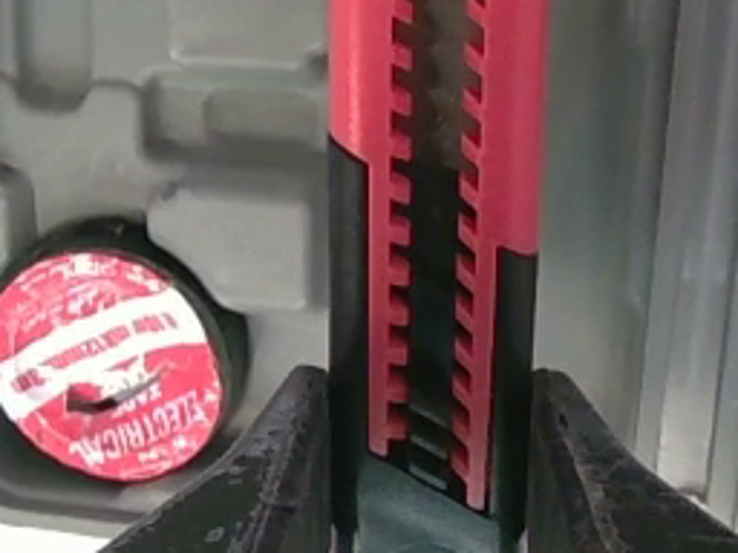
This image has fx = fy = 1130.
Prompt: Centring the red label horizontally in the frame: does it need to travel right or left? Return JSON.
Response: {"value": "right"}

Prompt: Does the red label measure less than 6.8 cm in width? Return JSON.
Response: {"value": true}

